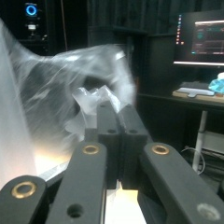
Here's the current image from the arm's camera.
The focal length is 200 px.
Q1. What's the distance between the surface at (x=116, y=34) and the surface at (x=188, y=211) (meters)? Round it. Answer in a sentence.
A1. A straight line from the surface at (x=116, y=34) to the surface at (x=188, y=211) would be 1.70 m long.

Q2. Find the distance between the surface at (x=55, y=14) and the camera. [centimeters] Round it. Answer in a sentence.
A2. From the lens, the surface at (x=55, y=14) is about 139 cm away.

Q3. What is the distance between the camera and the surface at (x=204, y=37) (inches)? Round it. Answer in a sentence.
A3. The range from the camera to the surface at (x=204, y=37) is 55 in.

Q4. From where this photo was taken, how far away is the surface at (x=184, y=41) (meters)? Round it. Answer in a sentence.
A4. Seen from the camera, the surface at (x=184, y=41) lies at a depth of 1.46 m.

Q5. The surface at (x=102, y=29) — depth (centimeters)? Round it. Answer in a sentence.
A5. From where the picture was taken, the surface at (x=102, y=29) is about 145 cm away.

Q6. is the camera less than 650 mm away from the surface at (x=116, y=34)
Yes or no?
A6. No

